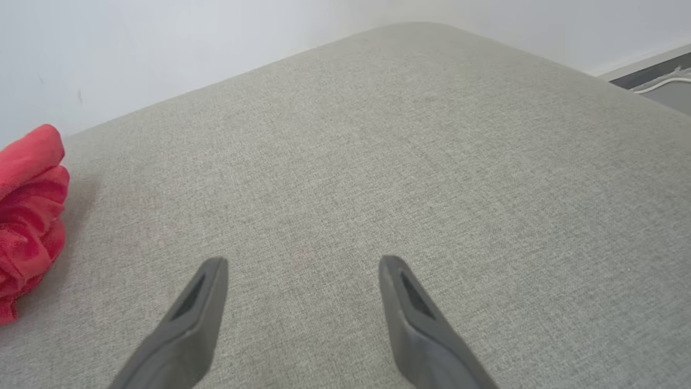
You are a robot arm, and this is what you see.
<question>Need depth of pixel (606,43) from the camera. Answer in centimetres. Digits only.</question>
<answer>73.4</answer>
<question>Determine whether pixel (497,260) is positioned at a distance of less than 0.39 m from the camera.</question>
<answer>Yes</answer>
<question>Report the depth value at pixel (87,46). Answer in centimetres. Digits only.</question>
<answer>46.6</answer>
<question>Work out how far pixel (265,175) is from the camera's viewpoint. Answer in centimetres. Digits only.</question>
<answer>22.5</answer>
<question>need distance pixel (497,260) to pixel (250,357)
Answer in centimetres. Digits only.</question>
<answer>10.8</answer>
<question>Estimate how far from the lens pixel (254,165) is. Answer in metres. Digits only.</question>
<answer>0.234</answer>
